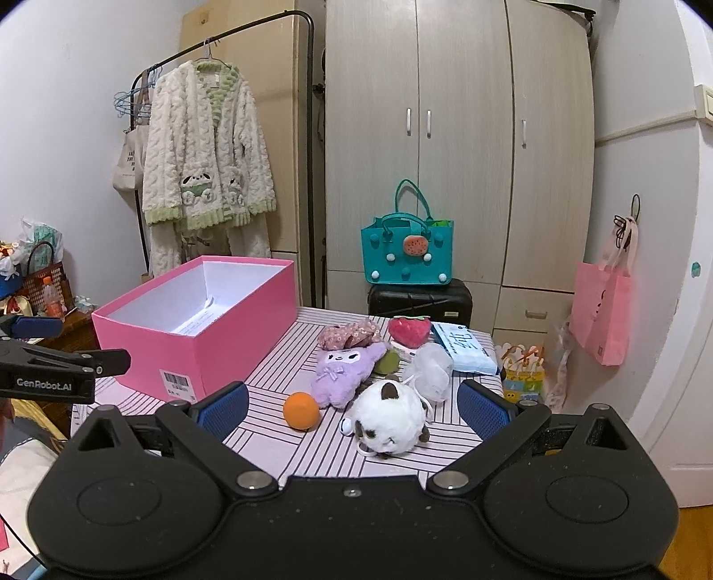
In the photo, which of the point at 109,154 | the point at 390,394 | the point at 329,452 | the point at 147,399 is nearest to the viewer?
the point at 390,394

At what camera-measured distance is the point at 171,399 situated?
0.351 meters

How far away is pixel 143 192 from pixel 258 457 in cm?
91.3

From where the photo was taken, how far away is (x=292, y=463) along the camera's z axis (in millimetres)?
304

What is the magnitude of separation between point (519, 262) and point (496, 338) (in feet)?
1.094

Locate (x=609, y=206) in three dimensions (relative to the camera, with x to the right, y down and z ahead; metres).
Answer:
(0.891, -0.349, 0.851)

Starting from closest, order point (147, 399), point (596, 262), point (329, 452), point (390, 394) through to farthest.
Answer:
1. point (390, 394)
2. point (329, 452)
3. point (147, 399)
4. point (596, 262)

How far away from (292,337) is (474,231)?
858 millimetres

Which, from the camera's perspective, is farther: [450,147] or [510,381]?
[510,381]

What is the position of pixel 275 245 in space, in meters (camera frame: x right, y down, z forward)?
(-0.339, -0.274, 1.430)

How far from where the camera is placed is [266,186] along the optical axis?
1193 millimetres

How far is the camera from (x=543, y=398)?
114.5cm

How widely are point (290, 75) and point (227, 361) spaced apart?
1.255 metres

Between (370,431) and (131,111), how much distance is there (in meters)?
1.629

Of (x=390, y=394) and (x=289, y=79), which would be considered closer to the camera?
(x=390, y=394)

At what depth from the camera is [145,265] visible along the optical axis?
1436 millimetres

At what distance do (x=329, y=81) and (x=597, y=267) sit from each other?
1112mm

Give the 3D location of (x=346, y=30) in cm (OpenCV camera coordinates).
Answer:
(-2.1, -101.4, 90.3)

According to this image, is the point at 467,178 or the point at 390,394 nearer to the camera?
the point at 390,394

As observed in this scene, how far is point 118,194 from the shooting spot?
1.201 m

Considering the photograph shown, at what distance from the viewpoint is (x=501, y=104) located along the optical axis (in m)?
0.913

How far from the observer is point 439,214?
3.689 ft

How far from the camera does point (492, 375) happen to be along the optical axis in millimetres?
433
